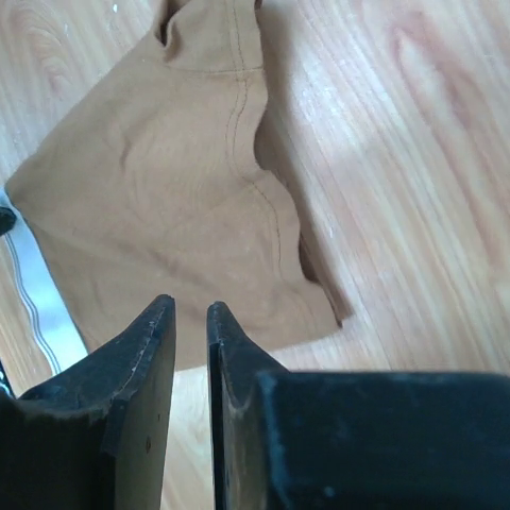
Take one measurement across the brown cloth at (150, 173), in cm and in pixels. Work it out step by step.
Actual size ≈ 17.7 cm
Opposite edges: (121, 61), (199, 364)
Size in the image = √((199 − 121)² + (364 − 61)²) = 313 px
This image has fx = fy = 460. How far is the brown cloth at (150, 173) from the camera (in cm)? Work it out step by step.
Distance = focal length × actual size ÷ size in the image = 460 × 17.7 ÷ 313 = 26.0 cm
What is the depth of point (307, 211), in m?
0.22
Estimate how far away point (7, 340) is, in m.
0.36
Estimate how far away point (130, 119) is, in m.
0.26
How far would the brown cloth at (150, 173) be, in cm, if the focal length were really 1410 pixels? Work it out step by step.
Distance = focal length × actual size ÷ size in the image = 1410 × 17.7 ÷ 313 = 79.7 cm
